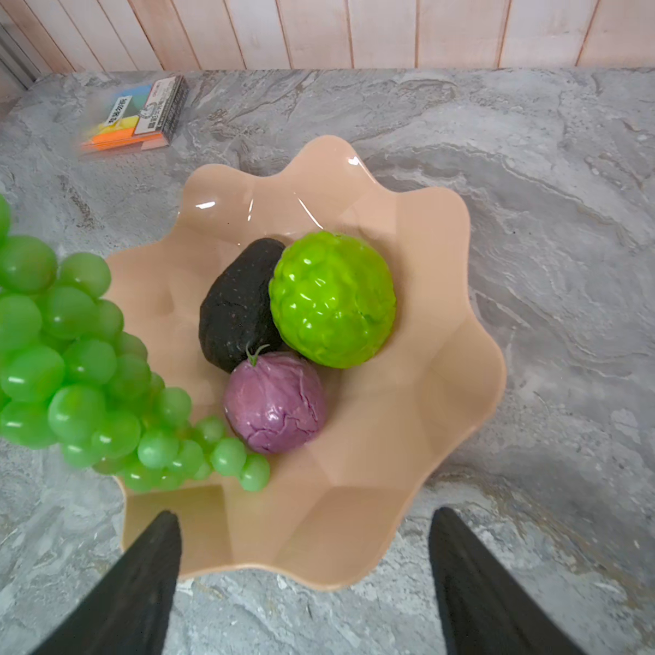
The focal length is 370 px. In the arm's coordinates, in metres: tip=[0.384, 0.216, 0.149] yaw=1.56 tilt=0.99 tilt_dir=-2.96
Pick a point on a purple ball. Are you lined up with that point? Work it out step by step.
Purple ball: at (273, 394)
Where the gripper would land if lowered vertically: (354, 534)
Error right in the picture ~ -0.039 m
Error up in the picture ~ 0.060 m
Picture right, in the arm's axes = (cos(yaw), sin(yaw)) = (cos(1.56), sin(1.56)) = (0.011, 1.000)
Picture up, in the arm's axes = (-sin(yaw), cos(yaw)) = (-1.000, 0.011)
Move = error right * picture right + error up * picture up = -0.039 * (0.011, 1.000) + 0.060 * (-1.000, 0.011) = (-0.060, -0.038) m
Target = tip + move = (0.384, 0.216) + (-0.060, -0.038) = (0.324, 0.178) m
Length of the move = sqrt((-0.060)**2 + (-0.038)**2) = 0.071 m
Lined up (within 0.02 m)? 0.071 >= 0.02, so no
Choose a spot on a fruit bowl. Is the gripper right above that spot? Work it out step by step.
Fruit bowl: at (313, 530)
Where the gripper would land if lowered vertically: (354, 534)
Error right in the picture ~ -0.021 m
Error up in the picture ~ 0.001 m
Picture right, in the arm's axes = (cos(yaw), sin(yaw)) = (cos(1.56), sin(1.56)) = (0.011, 1.000)
Picture up, in the arm's axes = (-sin(yaw), cos(yaw)) = (-1.000, 0.011)
Move = error right * picture right + error up * picture up = -0.021 * (0.011, 1.000) + 0.001 * (-1.000, 0.011) = (-0.001, -0.021) m
Target = tip + move = (0.384, 0.216) + (-0.001, -0.021) = (0.383, 0.195) m
Length of the move = sqrt((-0.001)**2 + (-0.021)**2) = 0.021 m
Lined up (within 0.02 m)? 0.021 >= 0.02, so no
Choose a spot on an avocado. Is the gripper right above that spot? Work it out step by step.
Avocado: at (236, 323)
Where the gripper would land if lowered vertically: (354, 534)
Error right in the picture ~ -0.067 m
Error up in the picture ~ 0.106 m
Picture right, in the arm's axes = (cos(yaw), sin(yaw)) = (cos(1.56), sin(1.56)) = (0.011, 1.000)
Picture up, in the arm's axes = (-sin(yaw), cos(yaw)) = (-1.000, 0.011)
Move = error right * picture right + error up * picture up = -0.067 * (0.011, 1.000) + 0.106 * (-1.000, 0.011) = (-0.107, -0.066) m
Target = tip + move = (0.384, 0.216) + (-0.107, -0.066) = (0.277, 0.150) m
Length of the move = sqrt((-0.107)**2 + (-0.066)**2) = 0.126 m
Lined up (within 0.02 m)? 0.126 >= 0.02, so no
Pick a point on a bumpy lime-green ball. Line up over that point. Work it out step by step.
Bumpy lime-green ball: at (331, 290)
Where the gripper would land if lowered vertically: (354, 534)
Error right in the picture ~ -0.003 m
Error up in the picture ~ 0.104 m
Picture right, in the arm's axes = (cos(yaw), sin(yaw)) = (cos(1.56), sin(1.56)) = (0.011, 1.000)
Picture up, in the arm's axes = (-sin(yaw), cos(yaw)) = (-1.000, 0.011)
Move = error right * picture right + error up * picture up = -0.003 * (0.011, 1.000) + 0.104 * (-1.000, 0.011) = (-0.104, -0.002) m
Target = tip + move = (0.384, 0.216) + (-0.104, -0.002) = (0.280, 0.214) m
Length of the move = sqrt((-0.104)**2 + (-0.002)**2) = 0.104 m
Lined up before moving (within 0.02 m)? 0.104 >= 0.02, so no
